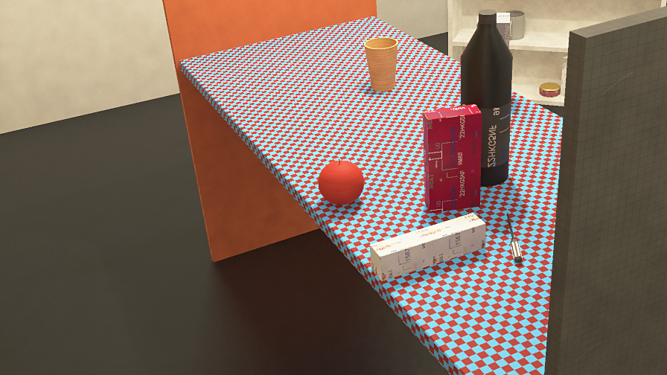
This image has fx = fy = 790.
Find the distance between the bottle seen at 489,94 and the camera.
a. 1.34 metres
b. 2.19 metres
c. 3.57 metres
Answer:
a
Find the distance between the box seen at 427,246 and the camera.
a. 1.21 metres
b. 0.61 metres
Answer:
a
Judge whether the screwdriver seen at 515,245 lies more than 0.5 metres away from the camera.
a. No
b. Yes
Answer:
b
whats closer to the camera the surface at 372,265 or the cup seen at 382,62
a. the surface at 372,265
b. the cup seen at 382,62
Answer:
a
